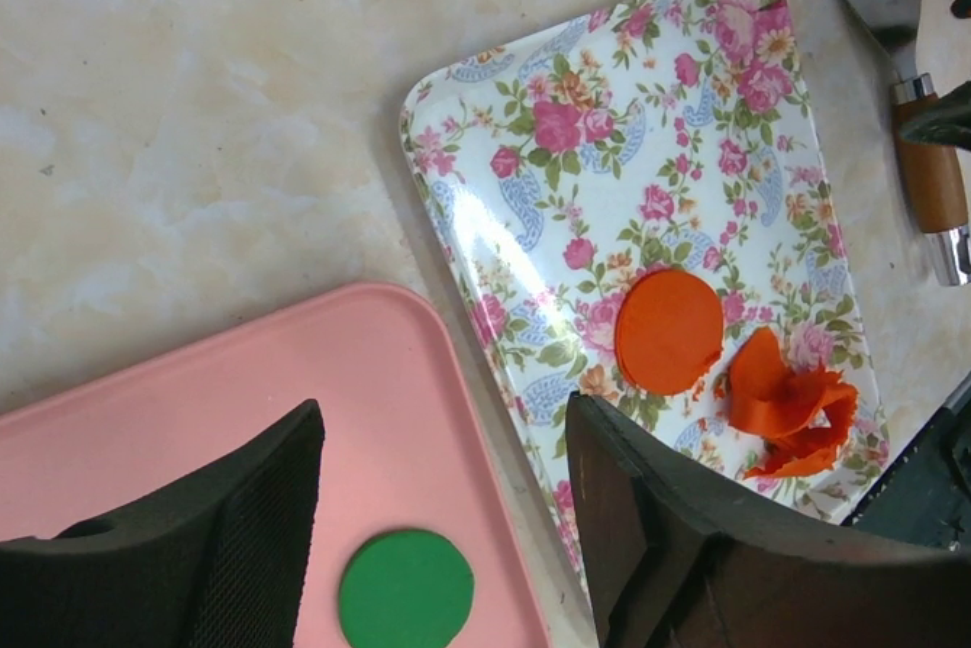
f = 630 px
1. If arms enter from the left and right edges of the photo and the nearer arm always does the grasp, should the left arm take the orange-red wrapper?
no
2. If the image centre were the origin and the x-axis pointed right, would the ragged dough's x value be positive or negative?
positive
